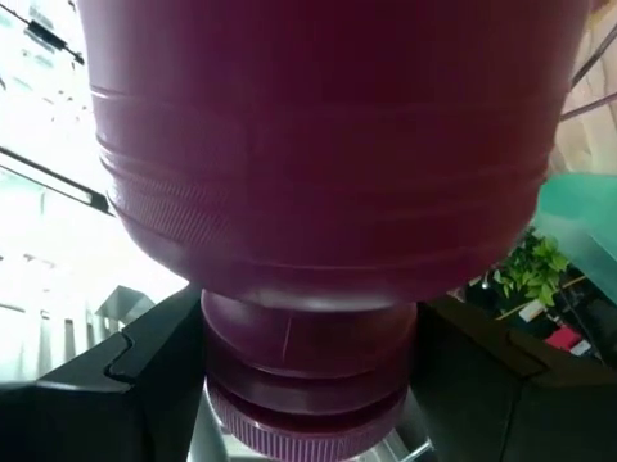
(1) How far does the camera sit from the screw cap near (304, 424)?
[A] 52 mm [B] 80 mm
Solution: B
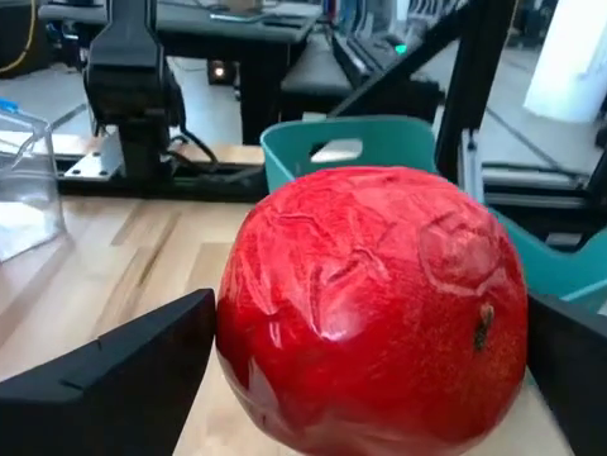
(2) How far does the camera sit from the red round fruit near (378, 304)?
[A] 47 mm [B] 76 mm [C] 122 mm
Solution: B
